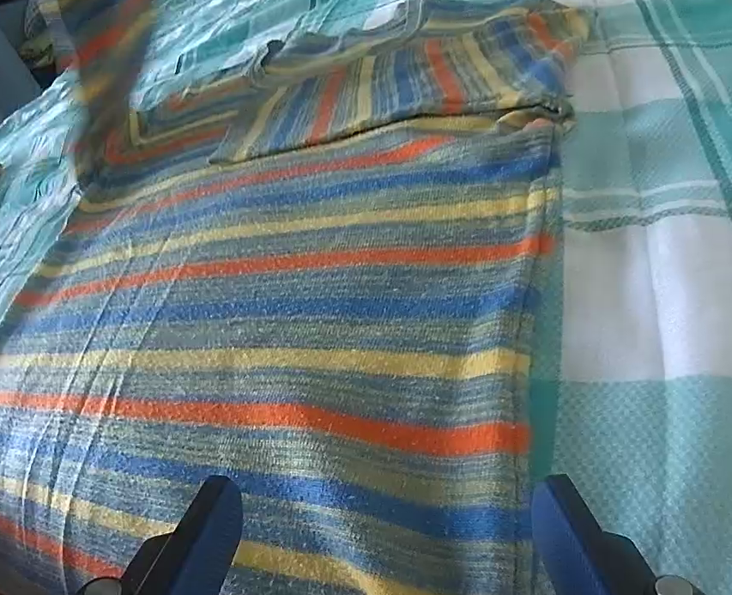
Prompt: How much is the distance from the striped sweater @ x=292, y=307 to point x=52, y=555?
[1] 27.3 centimeters
[2] 16.8 centimeters
Response: 2

Prompt: How much greater is the camera distance to point x=594, y=174 than to point x=708, y=482?
[1] 9.8 centimeters
[2] 4.9 centimeters
[3] 6.9 centimeters
Response: 1

Prompt: Where along the depth axis is the striped sweater @ x=292, y=307, counting from the camera?
[1] 12.4 centimeters
[2] 21.8 centimeters
[3] 7.1 centimeters
[4] 38.2 centimeters
Response: 2

Prompt: point x=427, y=417 or point x=516, y=590 nearer to camera
[1] point x=516, y=590
[2] point x=427, y=417
Response: 1

Prompt: need distance point x=516, y=590 to point x=227, y=101
[1] 23.7 centimeters
[2] 74.4 centimeters
[3] 42.0 centimeters
Response: 3

